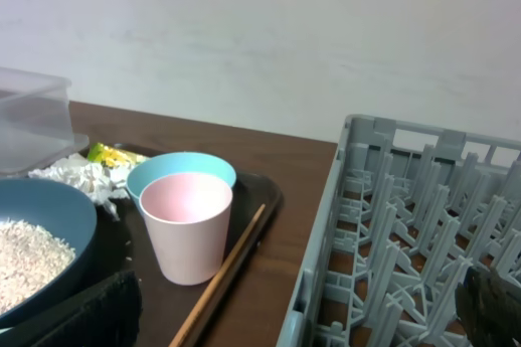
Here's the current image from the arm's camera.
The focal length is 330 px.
<question>Would a sideways shift to the camera's right take the gripper away from or toward the cup at pixel (186, 199)?
[A] away from
[B] toward</question>
<answer>A</answer>
<question>To slide the white tissue at pixel (99, 180) until it touches the cup at pixel (186, 199), which way, right or left, must the white tissue at pixel (99, 180) be pushed as seen in the image?
[A] right
[B] left</question>
<answer>A</answer>
